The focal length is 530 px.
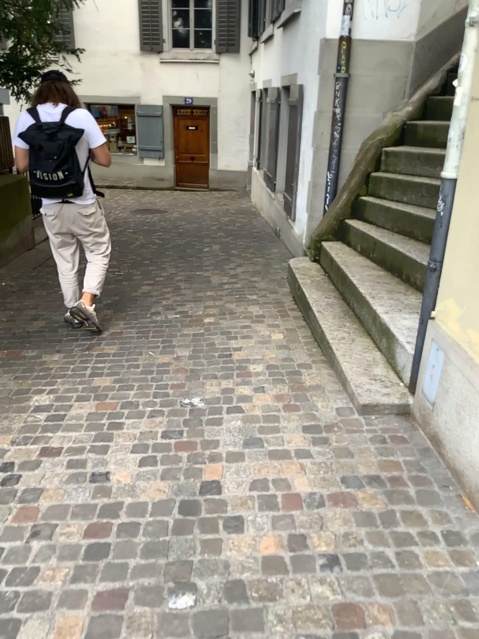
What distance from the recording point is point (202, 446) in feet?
8.03

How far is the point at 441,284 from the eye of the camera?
2393 mm

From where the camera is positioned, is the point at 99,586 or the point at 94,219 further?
the point at 94,219

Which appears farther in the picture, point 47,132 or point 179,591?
point 47,132

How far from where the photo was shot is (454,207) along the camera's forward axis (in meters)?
2.24

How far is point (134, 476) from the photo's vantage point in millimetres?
2242

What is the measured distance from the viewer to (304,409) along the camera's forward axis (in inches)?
108

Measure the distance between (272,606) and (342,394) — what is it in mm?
1431

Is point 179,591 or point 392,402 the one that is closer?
point 179,591

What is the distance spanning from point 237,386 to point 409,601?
61.1 inches

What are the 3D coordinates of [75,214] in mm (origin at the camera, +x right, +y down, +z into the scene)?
(-1125, -672, 3633)

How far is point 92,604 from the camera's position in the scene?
163 cm

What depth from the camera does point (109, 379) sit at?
10.3 feet

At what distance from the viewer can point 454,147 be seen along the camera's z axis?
225 cm

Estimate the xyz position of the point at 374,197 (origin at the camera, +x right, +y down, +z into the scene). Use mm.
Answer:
(1202, -1020, 4680)

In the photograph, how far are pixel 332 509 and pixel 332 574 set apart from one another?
322 millimetres

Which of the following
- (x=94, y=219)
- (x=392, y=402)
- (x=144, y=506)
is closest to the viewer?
(x=144, y=506)

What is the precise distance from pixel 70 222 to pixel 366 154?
2.68 metres

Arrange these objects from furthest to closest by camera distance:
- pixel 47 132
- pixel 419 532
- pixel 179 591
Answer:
pixel 47 132 → pixel 419 532 → pixel 179 591

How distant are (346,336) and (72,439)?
1.76 m

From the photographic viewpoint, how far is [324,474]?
2.22 meters

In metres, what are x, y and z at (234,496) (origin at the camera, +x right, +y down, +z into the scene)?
(-0.02, 0.73, 2.10)

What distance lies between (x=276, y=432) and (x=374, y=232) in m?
2.43
